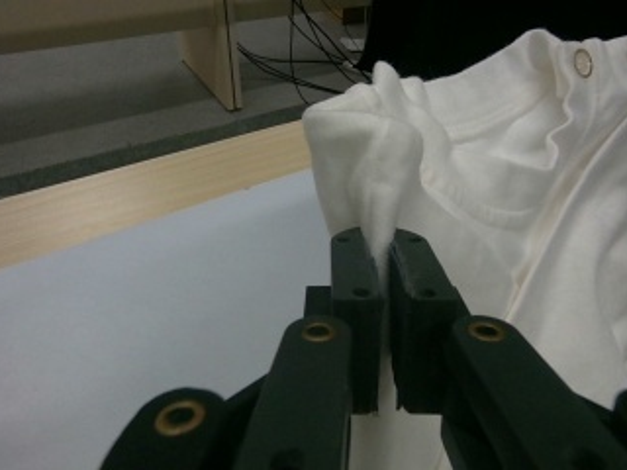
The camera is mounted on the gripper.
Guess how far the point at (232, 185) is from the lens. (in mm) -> roughly 347 mm
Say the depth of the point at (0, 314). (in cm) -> roughly 23.2 cm
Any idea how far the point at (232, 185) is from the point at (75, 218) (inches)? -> roughly 4.5 in
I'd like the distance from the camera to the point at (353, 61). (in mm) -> roughly 2014 mm
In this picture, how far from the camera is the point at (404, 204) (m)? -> roughly 0.129 m
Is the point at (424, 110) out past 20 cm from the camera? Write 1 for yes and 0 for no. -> 0
